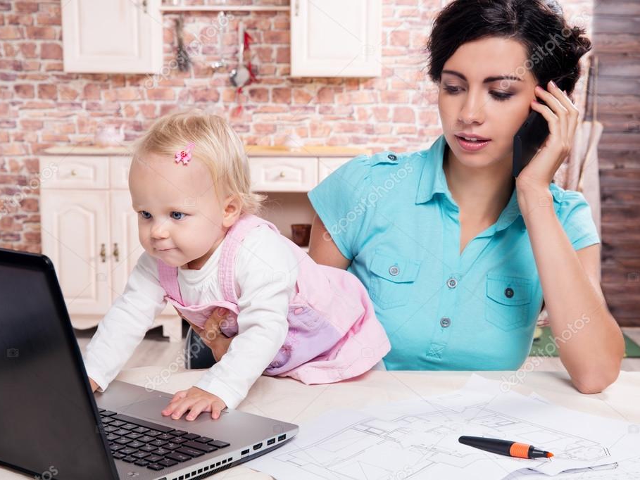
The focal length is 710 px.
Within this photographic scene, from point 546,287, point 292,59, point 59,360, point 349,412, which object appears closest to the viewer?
point 59,360

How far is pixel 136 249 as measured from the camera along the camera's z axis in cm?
370

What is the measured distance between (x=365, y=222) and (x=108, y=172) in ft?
8.14

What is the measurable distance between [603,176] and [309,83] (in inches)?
71.4

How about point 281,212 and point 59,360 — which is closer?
point 59,360

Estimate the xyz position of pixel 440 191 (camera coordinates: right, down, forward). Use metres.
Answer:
(0.25, -0.10, 1.47)

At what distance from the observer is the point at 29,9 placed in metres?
4.16

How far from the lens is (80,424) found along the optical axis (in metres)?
0.71

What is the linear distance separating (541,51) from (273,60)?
2959 millimetres

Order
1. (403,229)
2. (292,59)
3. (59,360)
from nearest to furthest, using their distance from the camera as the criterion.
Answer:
(59,360)
(403,229)
(292,59)

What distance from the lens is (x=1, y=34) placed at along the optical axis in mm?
4210

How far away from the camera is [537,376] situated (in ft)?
3.98

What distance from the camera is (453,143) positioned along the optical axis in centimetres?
136

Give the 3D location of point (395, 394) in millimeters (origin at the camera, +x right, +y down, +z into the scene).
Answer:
(118, 243, 1108)

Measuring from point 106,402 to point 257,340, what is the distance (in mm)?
238

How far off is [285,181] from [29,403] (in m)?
2.92

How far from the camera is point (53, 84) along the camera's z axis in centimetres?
422

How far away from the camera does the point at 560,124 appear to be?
1338 millimetres

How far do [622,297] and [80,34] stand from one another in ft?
11.3

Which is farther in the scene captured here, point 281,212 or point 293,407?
point 281,212

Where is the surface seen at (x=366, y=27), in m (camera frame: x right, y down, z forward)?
(0.25, -1.13, 3.75)

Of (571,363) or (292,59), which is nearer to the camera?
(571,363)

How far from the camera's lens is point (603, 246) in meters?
4.16
